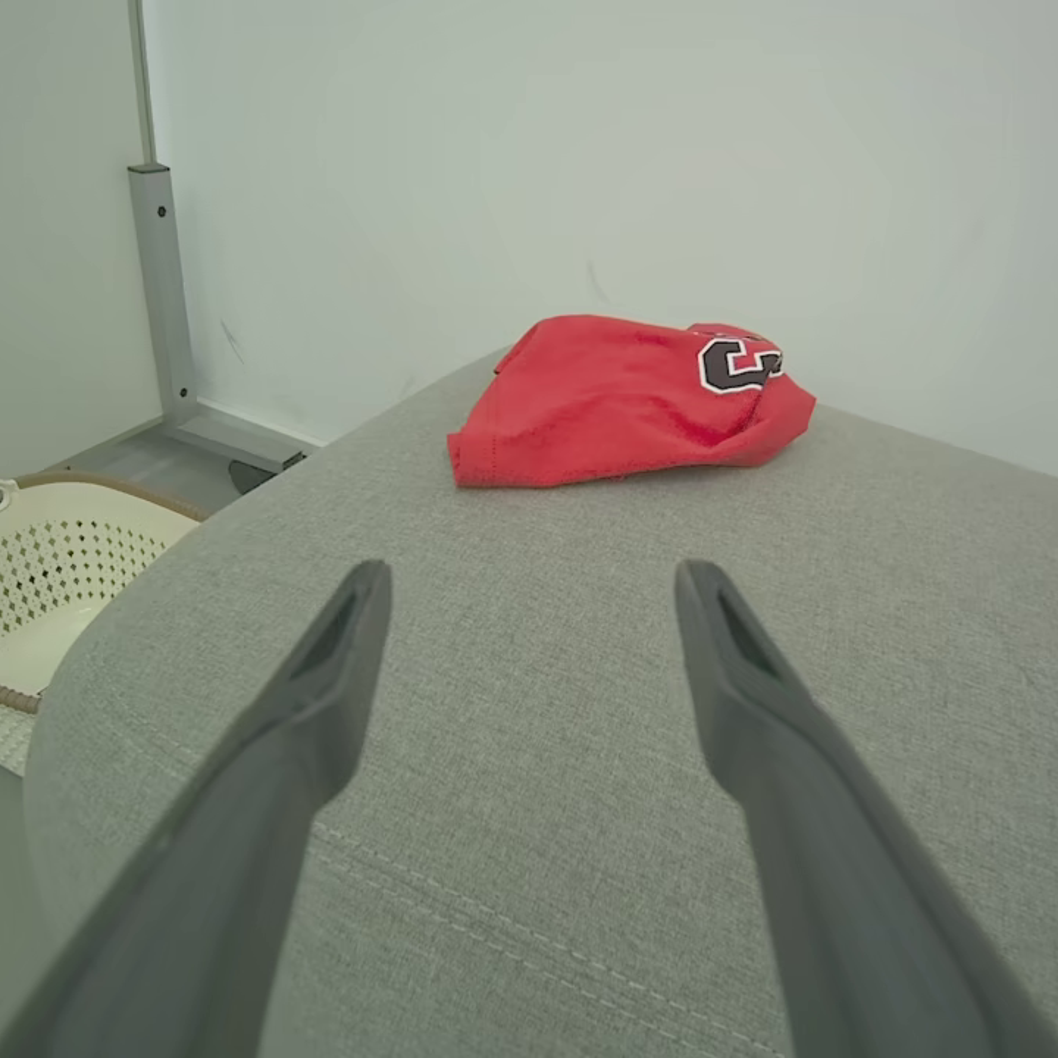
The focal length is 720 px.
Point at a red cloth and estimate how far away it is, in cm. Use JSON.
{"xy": [620, 398], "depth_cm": 38.3}
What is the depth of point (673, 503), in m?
0.36
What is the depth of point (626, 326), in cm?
44.7
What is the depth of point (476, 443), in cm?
35.5
